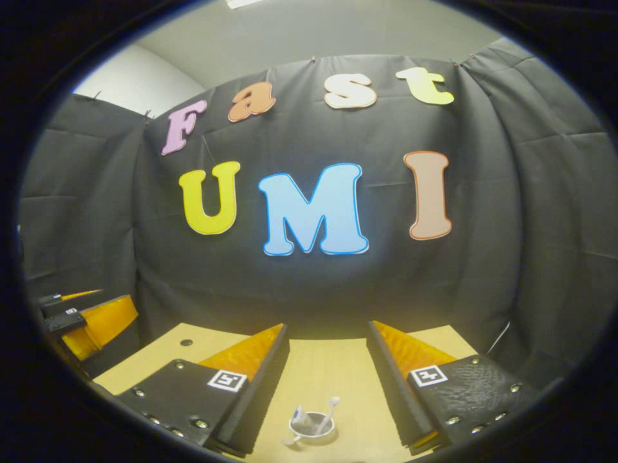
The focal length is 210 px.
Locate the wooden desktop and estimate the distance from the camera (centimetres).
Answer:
(324, 373), 45 centimetres
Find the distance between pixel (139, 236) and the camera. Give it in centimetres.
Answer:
about 80 centimetres
